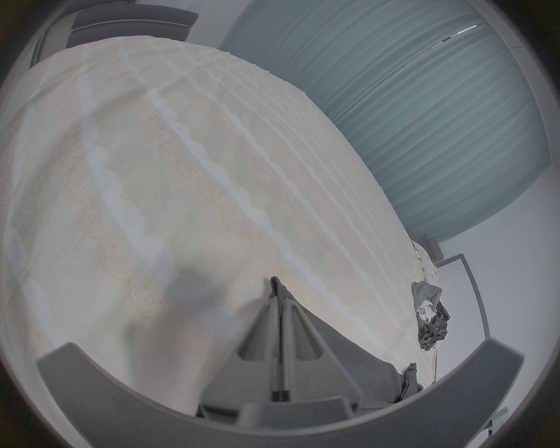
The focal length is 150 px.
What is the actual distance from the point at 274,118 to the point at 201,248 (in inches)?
11.45

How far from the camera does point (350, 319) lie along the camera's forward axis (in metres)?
0.153

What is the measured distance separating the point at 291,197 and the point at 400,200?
64.24 inches

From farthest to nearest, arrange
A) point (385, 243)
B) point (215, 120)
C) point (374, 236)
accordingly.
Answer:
point (385, 243) > point (374, 236) > point (215, 120)

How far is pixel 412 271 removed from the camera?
1.898 ft

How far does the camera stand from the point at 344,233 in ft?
0.753

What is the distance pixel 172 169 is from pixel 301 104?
2.218ft

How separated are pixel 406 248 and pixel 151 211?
101.6 cm

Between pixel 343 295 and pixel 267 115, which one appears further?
pixel 267 115

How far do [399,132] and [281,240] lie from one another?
5.093 ft

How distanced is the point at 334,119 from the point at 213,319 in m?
1.565

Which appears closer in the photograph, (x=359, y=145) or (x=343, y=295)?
(x=343, y=295)

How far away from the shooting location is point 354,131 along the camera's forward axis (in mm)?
1146

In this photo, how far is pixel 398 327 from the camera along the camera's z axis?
0.789 ft

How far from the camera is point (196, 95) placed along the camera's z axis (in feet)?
0.491

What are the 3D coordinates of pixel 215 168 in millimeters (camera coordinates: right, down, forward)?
(-58, -50, 125)

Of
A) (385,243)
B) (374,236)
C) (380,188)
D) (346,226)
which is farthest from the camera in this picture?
(380,188)

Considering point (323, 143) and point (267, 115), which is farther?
point (323, 143)

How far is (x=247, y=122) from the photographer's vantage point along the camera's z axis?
7.62 inches

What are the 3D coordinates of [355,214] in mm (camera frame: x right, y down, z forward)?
(163, -20, 305)

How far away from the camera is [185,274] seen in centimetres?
7.9

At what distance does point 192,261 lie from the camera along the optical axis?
8.5cm

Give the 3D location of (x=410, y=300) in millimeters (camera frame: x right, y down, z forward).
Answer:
(464, 272, 391)
